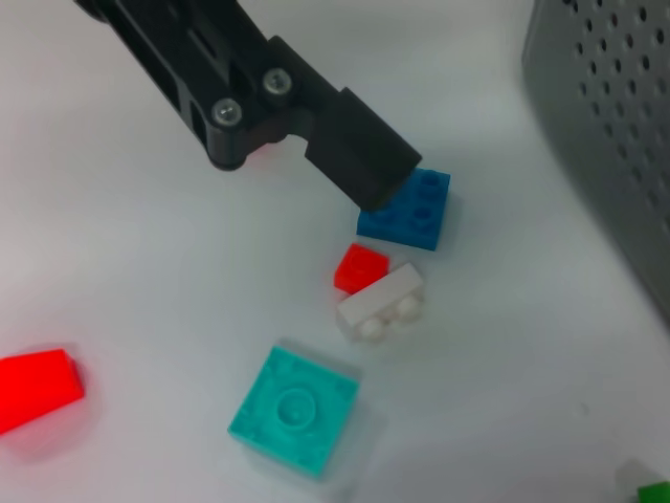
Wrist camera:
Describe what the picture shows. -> A black gripper hovers over a white surface scattered with red, white, blue, turquoise and green pieces, with a grey perforated object at the right.
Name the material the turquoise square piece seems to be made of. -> Hard plastic
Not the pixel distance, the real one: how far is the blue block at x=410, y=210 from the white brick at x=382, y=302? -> 1.7 in
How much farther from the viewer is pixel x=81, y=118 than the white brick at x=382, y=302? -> 2.3 in
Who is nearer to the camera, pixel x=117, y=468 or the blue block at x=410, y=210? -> pixel x=117, y=468
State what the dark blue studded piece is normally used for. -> It is a toy brick used for building things by joining it to other bricks.
